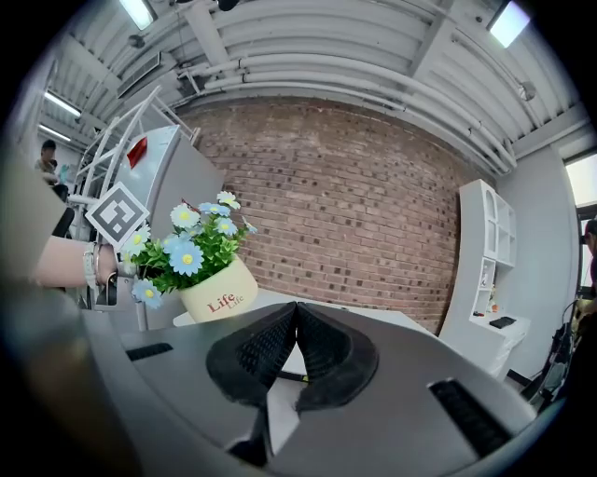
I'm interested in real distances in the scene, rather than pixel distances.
Operator: What is the direct line distance between the point at <250, 178> and the point at <174, 174>?
Robot: Roughly 57.7 cm in a straight line.
Operator: What distance separates the point at <229, 134> from the camera?
Robot: About 107.1 cm.
Operator: Could you figure out which of the point at <250, 178> and the point at <174, 174> is farther away?
Robot: It's the point at <250, 178>.
Operator: I want to know how far the point at <337, 279> is from the camera.
Robot: Close to 94.5 cm.
Operator: Let me know the depth of the point at <390, 168>.
Robot: Close to 96.4 cm.
